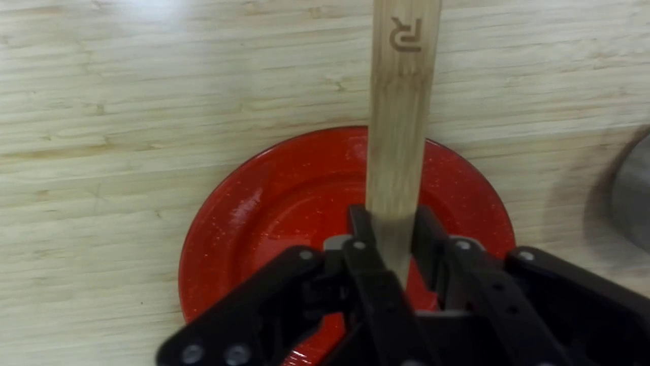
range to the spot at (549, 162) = 28.3 centimetres
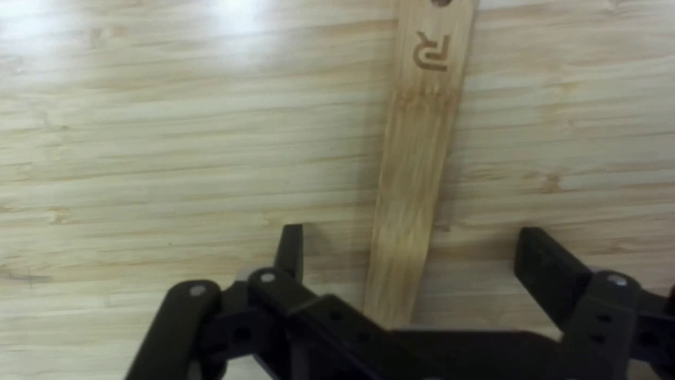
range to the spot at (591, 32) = 13.5 centimetres
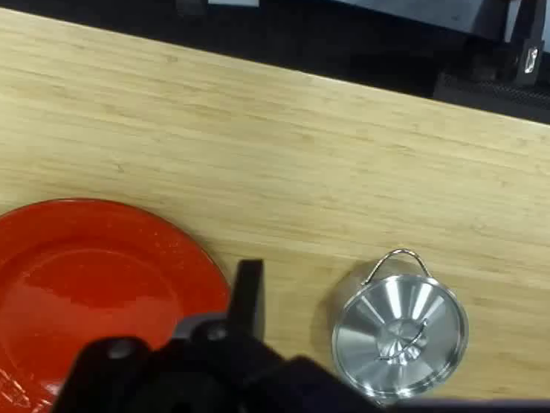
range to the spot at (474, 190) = 49.1 centimetres
